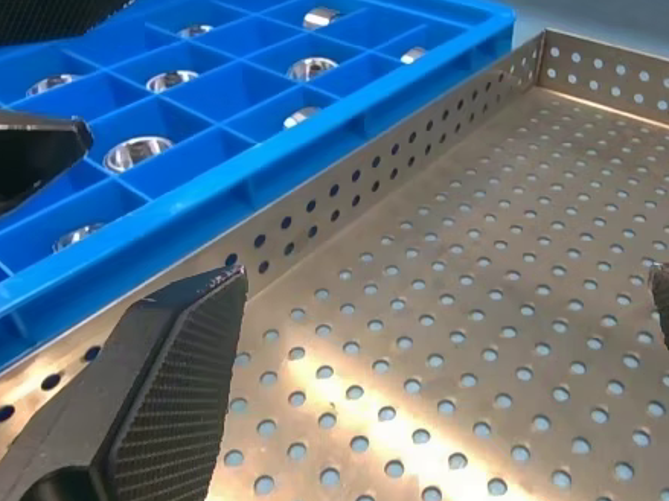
Q1. is the camera less than 100 centimeters away from point (6, 86)
A) Yes B) No
A1. A

Q2. Estimate the camera's range to point (183, 407).
A) 7.8 centimeters B) 16.2 centimeters C) 3.7 centimeters D) 1.8 centimeters
A2. A

Q3. How far into the scene is point (520, 143), counting from the camera?
A) 19.3 centimeters B) 40.8 centimeters C) 9.1 centimeters
A3. B

Q4. Quick one: depth of point (351, 2)?
A) 85.2 centimeters B) 53.8 centimeters
A4. B

Q5. Estimate the camera's range to point (273, 203).
A) 29.8 centimeters B) 142.2 centimeters C) 50.1 centimeters D) 84.4 centimeters
A5. A

Q6. how far is it point (183, 407) to point (6, 86)
A) 45.4 centimeters B) 21.1 centimeters
A6. A

Q7. I want to know how far point (349, 344) is from the camera.
A) 15.8 centimeters B) 29.2 centimeters
A7. B

